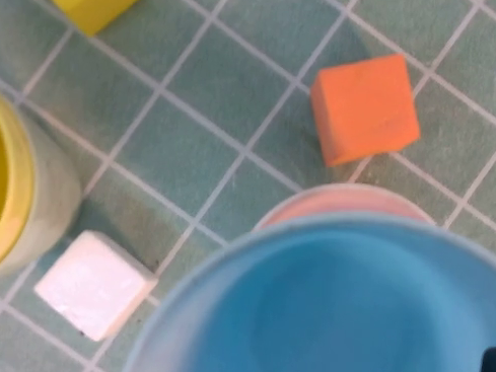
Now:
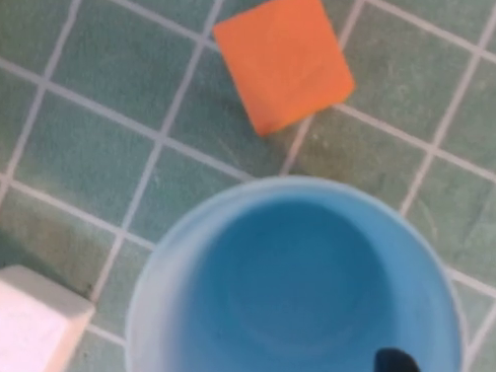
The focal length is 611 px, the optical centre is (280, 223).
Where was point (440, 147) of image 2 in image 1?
[469, 202]
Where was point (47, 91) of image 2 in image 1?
[160, 96]
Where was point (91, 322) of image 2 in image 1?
[151, 293]
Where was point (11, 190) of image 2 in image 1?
[110, 169]
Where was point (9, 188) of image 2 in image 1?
[109, 167]
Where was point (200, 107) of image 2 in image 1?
[281, 133]
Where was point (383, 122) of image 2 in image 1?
[427, 173]
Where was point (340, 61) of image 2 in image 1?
[411, 114]
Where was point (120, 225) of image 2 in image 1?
[194, 216]
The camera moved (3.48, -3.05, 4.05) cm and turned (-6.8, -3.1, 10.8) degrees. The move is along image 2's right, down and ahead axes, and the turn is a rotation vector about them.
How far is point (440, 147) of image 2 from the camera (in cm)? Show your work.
Same point in image 1: (469, 202)
Lens distortion: small
With the camera's turn undone = (469, 202) rotated by (6.8, 3.1, -10.8) degrees = (494, 88)
Parallax in y = 88 - 147 = -59 px
Pixels from centre = 88 - 223 = -135 px
Depth = (focal length · move down - pixels from centre · move ahead) / parallax = (611 · (-3.05) - (-135) · 4.05) / (-59) = (-1863.55 - (-546.75)) / (-59) = -1316.8 / (-59) = 22.3 cm
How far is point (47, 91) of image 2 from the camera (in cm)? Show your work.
Same point in image 1: (160, 96)
Lens distortion: small
With the camera's turn undone = (160, 96) rotated by (6.8, 3.1, -10.8) degrees = (162, 43)
Parallax in x = 162 - 47 = 115 px
Pixels from centre = 162 - 280 = -118 px
Depth = (focal length · move right - pixels from centre · move ahead) / parallax = (611 · 3.48 - (-118) · 4.05) / 115 = (2126.28 - (-477.9)) / 115 = 2604.18 / 115 = 22.6 cm
